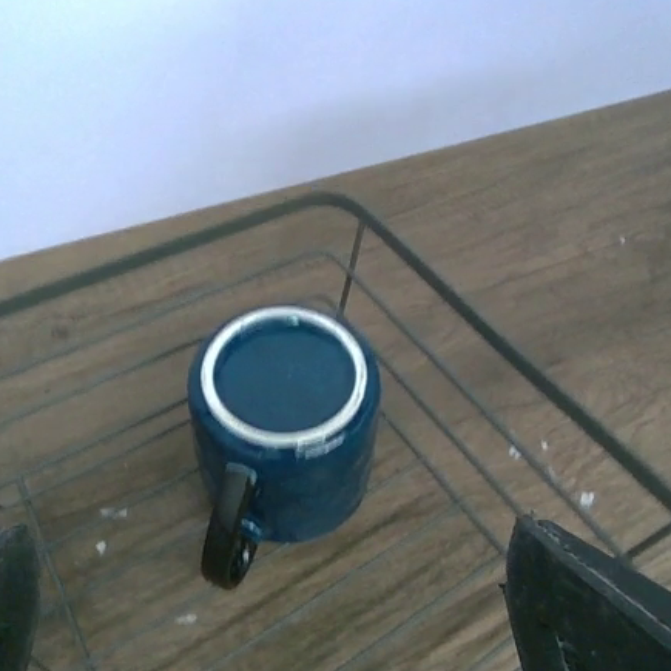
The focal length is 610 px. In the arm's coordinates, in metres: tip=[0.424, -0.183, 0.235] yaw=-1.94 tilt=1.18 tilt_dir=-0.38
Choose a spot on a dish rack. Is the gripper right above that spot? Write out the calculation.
Dish rack: pixel (31, 407)
Where the gripper would land: below the picture
Error right in the picture ≈ -0.148 m
Error up in the picture ≈ 0.186 m
Picture right, in the arm's axes = (cos(yaw), sin(yaw)) = (cos(-1.94), sin(-1.94)) = (-0.361, -0.933)
Picture up, in the arm's axes = (-sin(yaw), cos(yaw)) = (0.933, -0.361)
Move = error right · picture right + error up · picture up = -0.148 · (-0.361, -0.933) + 0.186 · (0.933, -0.361) = (0.227, 0.071) m
Target = tip + move = (0.424, -0.183) + (0.227, 0.071) = (0.651, -0.112) m
Distance to move = √(0.227² + 0.071²) = 0.238 m
Lined up (within 0.02 m)? 0.238 ≥ 0.02, so no
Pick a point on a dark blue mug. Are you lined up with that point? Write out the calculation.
Dark blue mug: pixel (284, 389)
Where the gripper would land: below the picture
Error right in the picture ≈ 0.006 m
Error up in the picture ≈ 0.118 m
Picture right, in the arm's axes = (cos(yaw), sin(yaw)) = (cos(-1.94), sin(-1.94)) = (-0.361, -0.933)
Picture up, in the arm's axes = (-sin(yaw), cos(yaw)) = (0.933, -0.361)
Move = error right · picture right + error up · picture up = 0.006 · (-0.361, -0.933) + 0.118 · (0.933, -0.361) = (0.108, -0.048) m
Target = tip + move = (0.424, -0.183) + (0.108, -0.048) = (0.532, -0.231) m
Distance to move = √(0.108² + (-0.048)²) = 0.118 m
Lined up (within 0.02 m)? 0.118 ≥ 0.02, so no
